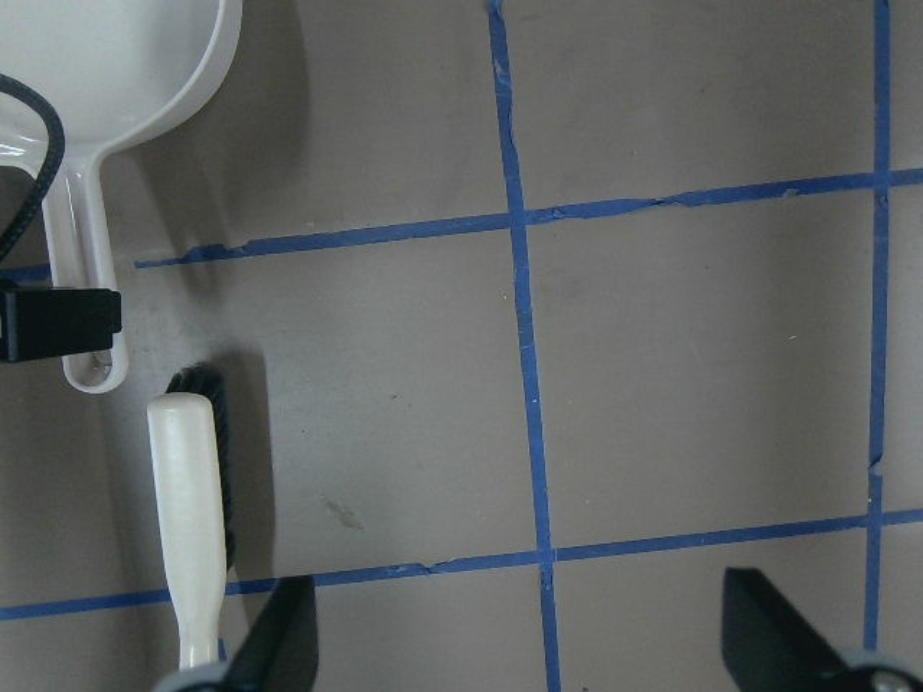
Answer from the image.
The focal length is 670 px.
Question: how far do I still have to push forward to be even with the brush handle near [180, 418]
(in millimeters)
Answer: ~237 millimeters.

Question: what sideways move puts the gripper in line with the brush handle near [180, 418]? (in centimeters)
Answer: Left: 18.1 centimeters.

